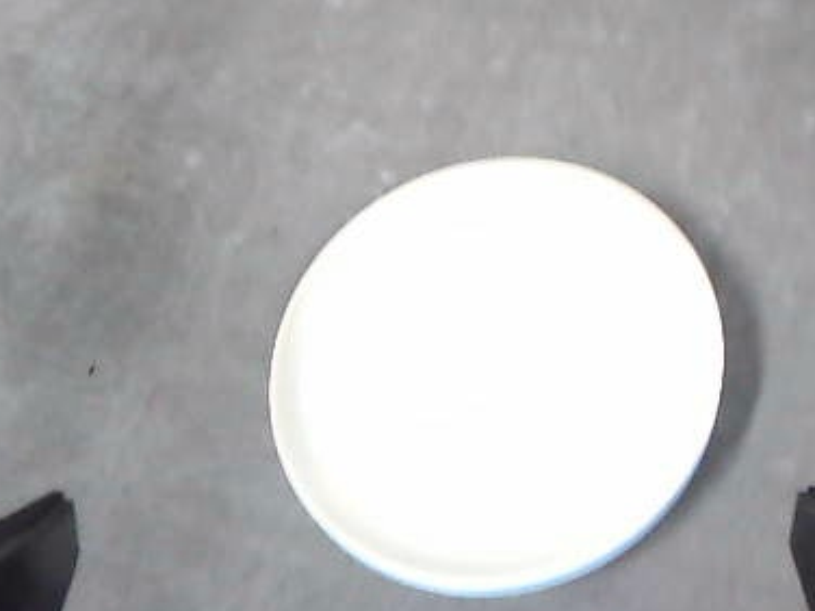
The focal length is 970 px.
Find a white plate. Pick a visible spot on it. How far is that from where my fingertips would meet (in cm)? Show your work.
Where the fingertips would meet: pixel (441, 521), depth ≈ 12.3 cm
White plate: pixel (499, 349), depth ≈ 45.9 cm
Ahead = object depth - fingertip depth = 45.9 - 12.3 = 33.6 cm
Right of the fingertips ≈ 3.0 cm
Down from the fingertips ≈ 0.0 cm
Total distance = sqrt(ahead^2 + right^2 + down^2) = sqrt(33.6^2 + 3.0^2 + 0.0^2) = 33.7 cm
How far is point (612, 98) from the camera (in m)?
0.51
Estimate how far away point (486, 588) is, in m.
0.39
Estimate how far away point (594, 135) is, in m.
0.50
